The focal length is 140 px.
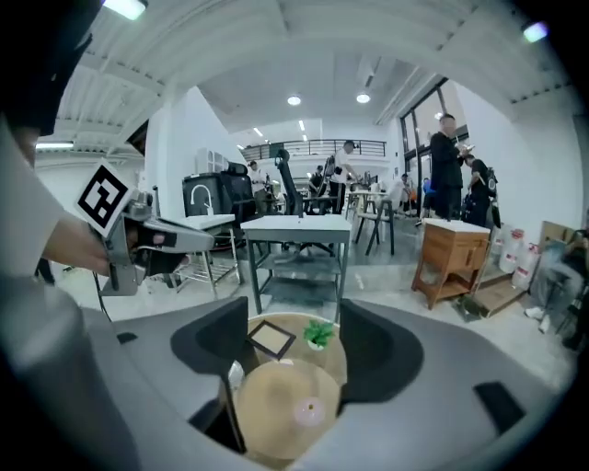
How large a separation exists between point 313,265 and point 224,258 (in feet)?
3.532

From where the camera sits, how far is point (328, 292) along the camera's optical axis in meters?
1.082

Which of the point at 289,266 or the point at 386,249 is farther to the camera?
the point at 386,249

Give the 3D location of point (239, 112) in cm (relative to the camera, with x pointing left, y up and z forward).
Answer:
(275.0, 594.7, 529.3)

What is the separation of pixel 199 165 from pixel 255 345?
3.482 meters

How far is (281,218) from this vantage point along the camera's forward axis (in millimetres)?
1118

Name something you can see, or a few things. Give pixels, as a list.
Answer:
- pale pink knob [308,410]

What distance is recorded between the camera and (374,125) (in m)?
5.044

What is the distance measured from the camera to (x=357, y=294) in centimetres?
127.8

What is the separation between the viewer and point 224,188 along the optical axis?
1652 mm

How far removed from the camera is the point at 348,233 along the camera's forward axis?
76.5 cm

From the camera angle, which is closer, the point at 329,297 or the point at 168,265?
the point at 168,265

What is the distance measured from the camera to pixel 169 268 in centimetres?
15.5

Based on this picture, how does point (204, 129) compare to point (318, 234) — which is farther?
point (204, 129)

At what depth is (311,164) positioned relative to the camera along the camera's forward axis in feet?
20.328

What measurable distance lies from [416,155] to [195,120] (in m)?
6.700

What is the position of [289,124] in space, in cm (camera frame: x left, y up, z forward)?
(28.9, 516.8, 562.2)

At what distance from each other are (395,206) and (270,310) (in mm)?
1641
